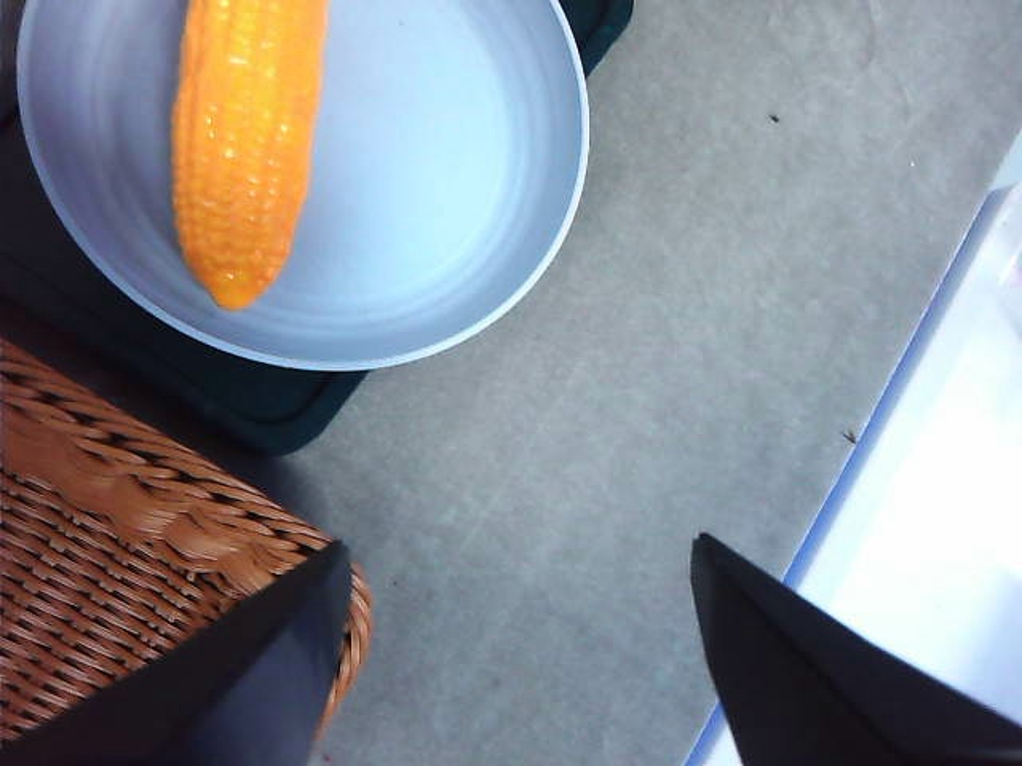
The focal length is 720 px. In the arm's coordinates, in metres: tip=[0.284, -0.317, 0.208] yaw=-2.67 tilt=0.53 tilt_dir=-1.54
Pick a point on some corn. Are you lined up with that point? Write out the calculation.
Corn: at (246, 102)
Spot straight below the gripper: (418, 505)
Offset right in the image ≈ -0.066 m
Offset up in the image ≈ 0.141 m
Image right, in the arm's axes = (cos(yaw), sin(yaw)) = (cos(-2.67), sin(-2.67)) = (-0.891, -0.454)
Image up, in the arm's axes = (-sin(yaw), cos(yaw)) = (0.454, -0.891)
Move = offset right · image right + offset up · image up = -0.066 · (-0.891, -0.454) + 0.141 · (0.454, -0.891) = (0.123, -0.096) m
Goal = tip + move = (0.284, -0.317) + (0.123, -0.096) = (0.407, -0.413) m
Distance to move = √(0.123² + (-0.096)²) = 0.156 m
Lined up (within 0.02 m)? 0.156 ≥ 0.02, so no
